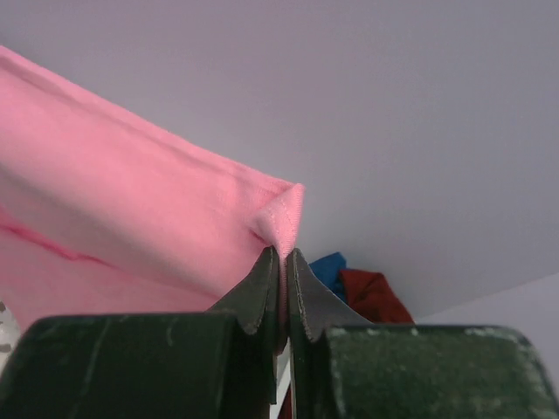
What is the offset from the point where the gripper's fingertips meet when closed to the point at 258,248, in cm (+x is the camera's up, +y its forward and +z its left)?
(0.2, 1.2, 1.2)

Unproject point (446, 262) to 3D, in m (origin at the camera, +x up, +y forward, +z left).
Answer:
(-0.082, 0.592, -0.278)

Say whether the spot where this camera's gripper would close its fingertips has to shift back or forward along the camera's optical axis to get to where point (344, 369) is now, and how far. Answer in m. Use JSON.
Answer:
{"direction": "back", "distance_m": 0.117}

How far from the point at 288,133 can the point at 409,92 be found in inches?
7.36

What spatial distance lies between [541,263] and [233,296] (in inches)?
23.46

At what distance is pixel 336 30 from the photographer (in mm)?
417

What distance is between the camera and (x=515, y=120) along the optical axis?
408 millimetres

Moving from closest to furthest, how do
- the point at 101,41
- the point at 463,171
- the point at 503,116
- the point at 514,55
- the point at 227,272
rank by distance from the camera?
the point at 227,272 < the point at 514,55 < the point at 503,116 < the point at 463,171 < the point at 101,41

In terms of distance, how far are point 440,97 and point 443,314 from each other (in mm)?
436

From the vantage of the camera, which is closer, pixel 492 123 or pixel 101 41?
pixel 492 123

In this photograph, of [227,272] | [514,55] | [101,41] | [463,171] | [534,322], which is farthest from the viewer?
[101,41]

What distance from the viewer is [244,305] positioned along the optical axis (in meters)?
0.09

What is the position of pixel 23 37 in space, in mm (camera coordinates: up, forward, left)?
(319, 612, 474)

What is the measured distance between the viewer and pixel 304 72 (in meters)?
0.46

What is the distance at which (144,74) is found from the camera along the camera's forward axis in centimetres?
56.5

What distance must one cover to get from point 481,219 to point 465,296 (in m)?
0.19

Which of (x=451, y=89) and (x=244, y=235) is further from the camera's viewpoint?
(x=451, y=89)

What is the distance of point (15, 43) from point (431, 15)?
713mm

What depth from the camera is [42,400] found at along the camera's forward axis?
1.15 inches

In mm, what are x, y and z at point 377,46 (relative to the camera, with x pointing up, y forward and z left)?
(203, 412, -110)

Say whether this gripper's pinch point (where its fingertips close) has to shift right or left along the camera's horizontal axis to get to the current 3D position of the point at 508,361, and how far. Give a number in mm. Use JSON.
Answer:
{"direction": "right", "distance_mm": 22}

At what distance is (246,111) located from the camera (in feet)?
1.77

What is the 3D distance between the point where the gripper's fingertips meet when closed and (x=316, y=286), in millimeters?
52

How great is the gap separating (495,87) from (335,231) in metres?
0.34

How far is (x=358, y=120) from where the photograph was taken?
1.581 feet

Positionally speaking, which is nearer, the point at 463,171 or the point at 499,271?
the point at 463,171

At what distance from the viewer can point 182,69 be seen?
1.742 feet
